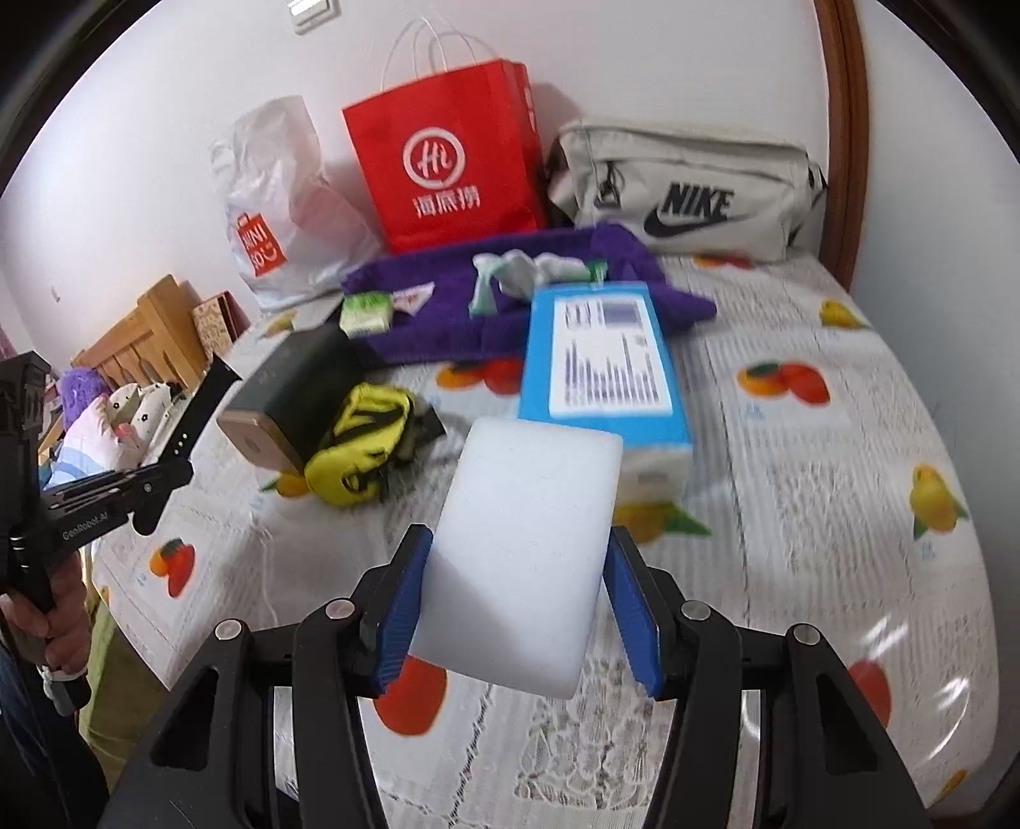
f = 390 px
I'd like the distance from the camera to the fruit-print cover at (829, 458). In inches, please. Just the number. 8.1
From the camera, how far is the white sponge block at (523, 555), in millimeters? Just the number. 105
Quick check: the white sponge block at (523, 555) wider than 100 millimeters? no
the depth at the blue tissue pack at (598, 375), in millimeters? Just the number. 212
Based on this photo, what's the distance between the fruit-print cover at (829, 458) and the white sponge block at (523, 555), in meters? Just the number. 0.234
